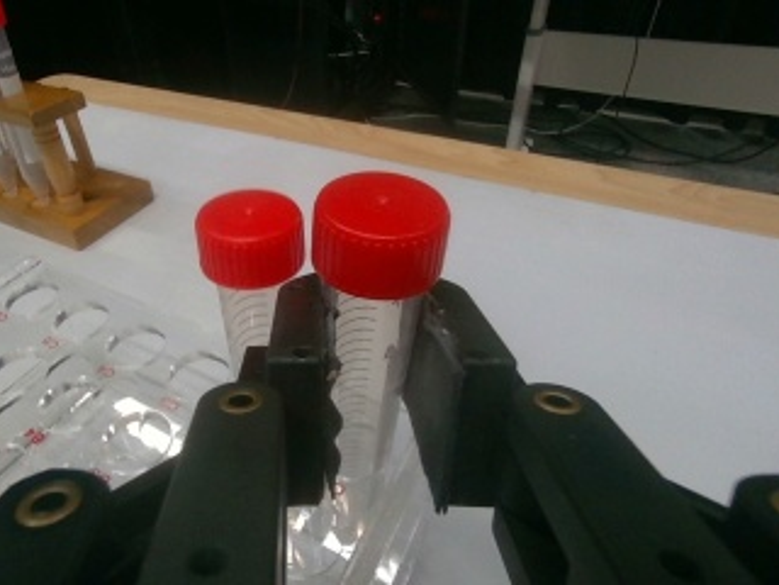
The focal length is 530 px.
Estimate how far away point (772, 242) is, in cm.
28.8
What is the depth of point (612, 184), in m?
0.38
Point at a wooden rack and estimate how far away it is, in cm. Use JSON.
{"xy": [98, 196], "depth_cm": 34.0}
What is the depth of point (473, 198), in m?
0.34
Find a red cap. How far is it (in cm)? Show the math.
Pixel: (378, 213)
Endpoints: (315, 229), (443, 243)
Size in the image = √((443 − 315)² + (243 − 229)²) = 129 px
Physical size ≈ 1.6 cm
Depth = focal length × physical size / size in the image = 530 × 1.6 / 129 = 6.6 cm
